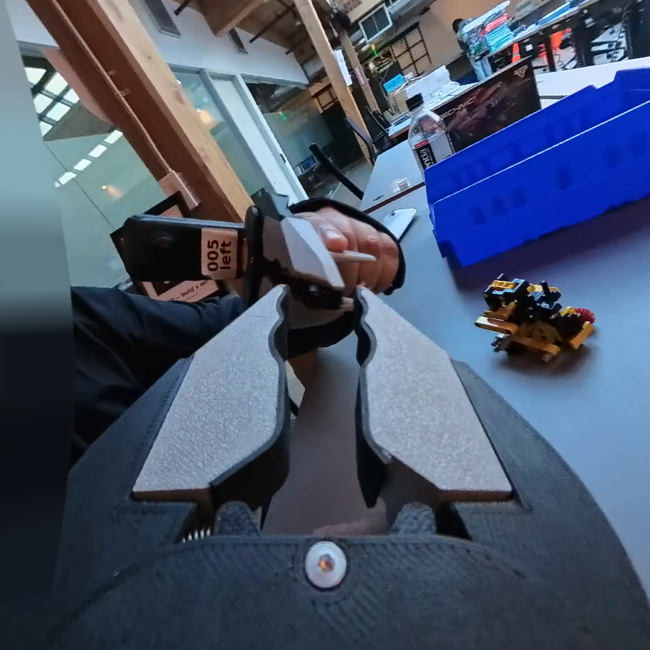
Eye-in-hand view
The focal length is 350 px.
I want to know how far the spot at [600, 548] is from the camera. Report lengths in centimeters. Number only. 5.6
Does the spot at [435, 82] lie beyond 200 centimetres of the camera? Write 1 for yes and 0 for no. 1
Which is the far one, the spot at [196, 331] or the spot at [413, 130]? spot at [413, 130]
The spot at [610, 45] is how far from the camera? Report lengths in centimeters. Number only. 374.1
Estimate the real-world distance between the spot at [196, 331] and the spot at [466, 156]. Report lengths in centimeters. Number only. 49.9
